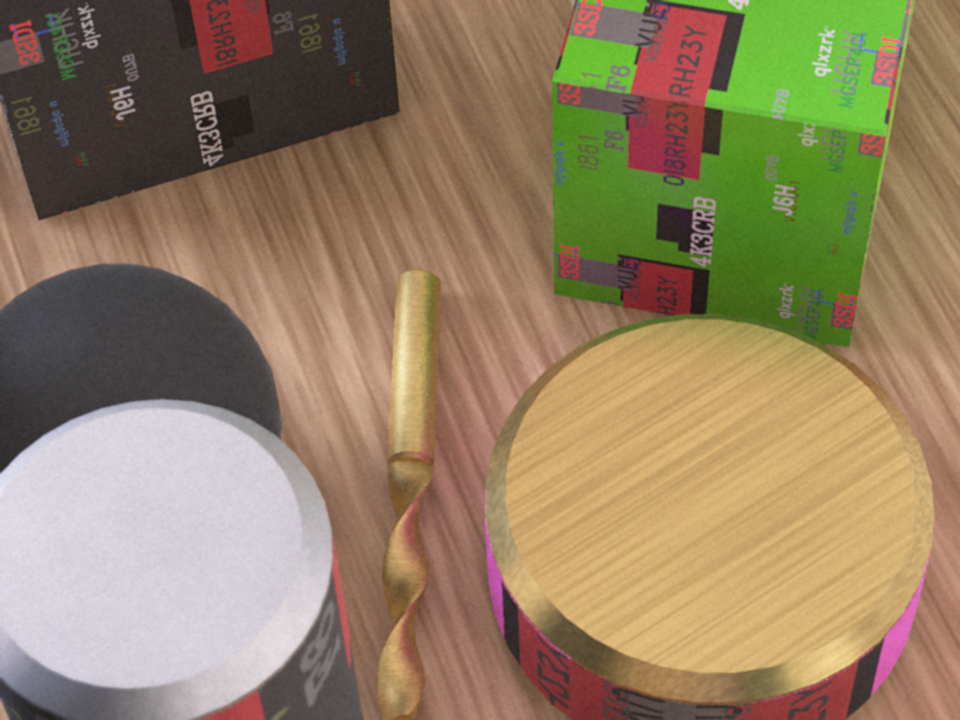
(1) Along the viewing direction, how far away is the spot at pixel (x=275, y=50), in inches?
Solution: 20.7
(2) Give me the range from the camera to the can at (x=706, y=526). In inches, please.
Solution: 18.0
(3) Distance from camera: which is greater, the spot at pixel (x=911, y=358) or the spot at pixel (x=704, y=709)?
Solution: spot at pixel (x=911, y=358)
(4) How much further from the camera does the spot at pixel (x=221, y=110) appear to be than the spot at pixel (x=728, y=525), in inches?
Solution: 3.1
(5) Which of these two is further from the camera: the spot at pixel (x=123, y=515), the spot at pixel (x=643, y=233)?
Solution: spot at pixel (x=643, y=233)
